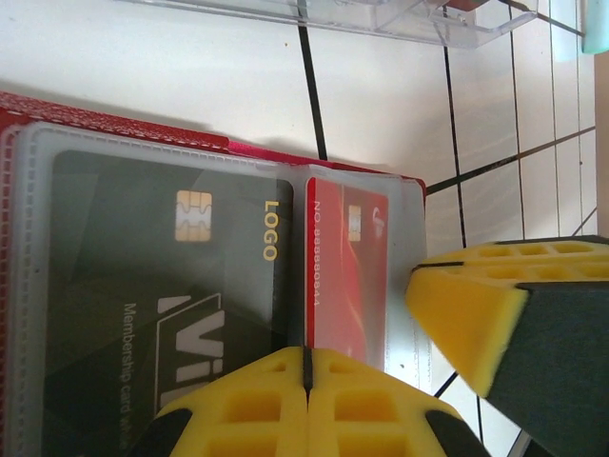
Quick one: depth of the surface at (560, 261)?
approximately 11.8 centimeters

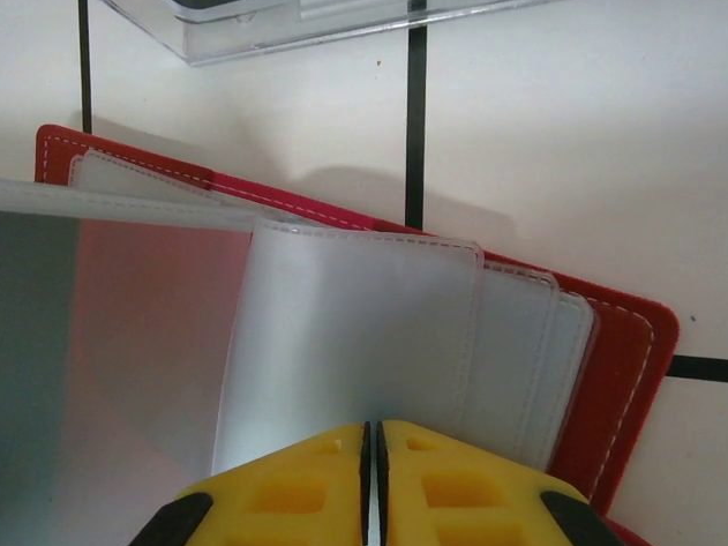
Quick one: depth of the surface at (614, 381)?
approximately 8.0 centimeters

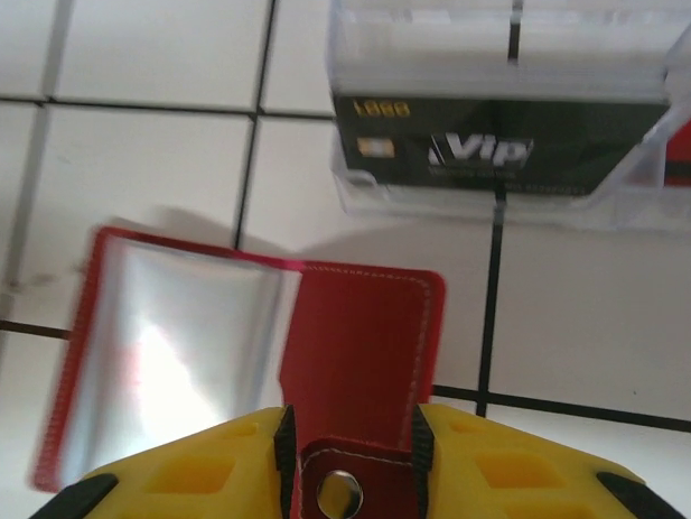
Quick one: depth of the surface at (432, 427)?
approximately 7.7 centimeters

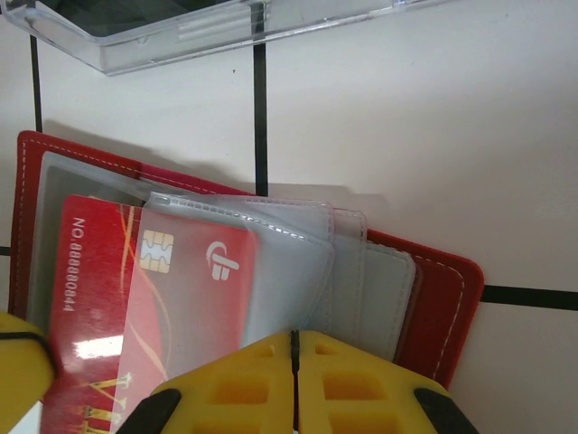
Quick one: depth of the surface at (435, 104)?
approximately 8.2 centimeters

